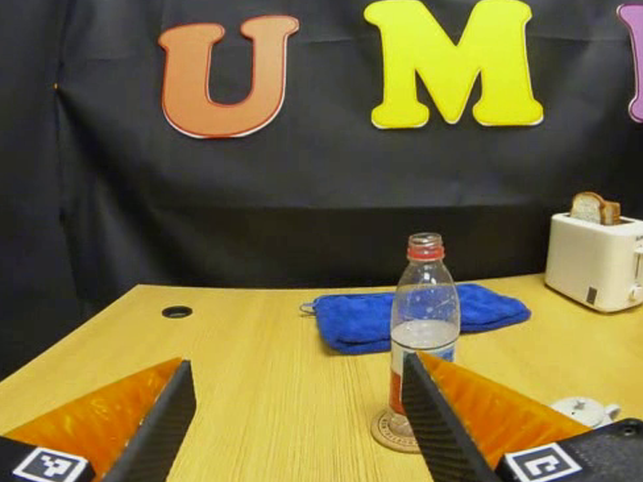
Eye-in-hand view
Relative to the camera, is the spot at pixel x=615, y=311 farther off than the spot at pixel x=149, y=274? Yes or no?
no
Compared with the round coaster located at x=391, y=433, is the white toaster located at x=601, y=260 farther from the camera? Yes or no?
yes
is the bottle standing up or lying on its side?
it's standing upright.
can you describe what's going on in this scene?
a gripper with orange pads is reaching over a light wooden table that holds a few household things, including a plastic bottle, a blue cloth and a white toaster. behind the table hangs a dark backdrop with big colorful letters on it.
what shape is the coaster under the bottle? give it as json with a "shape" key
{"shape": "round"}
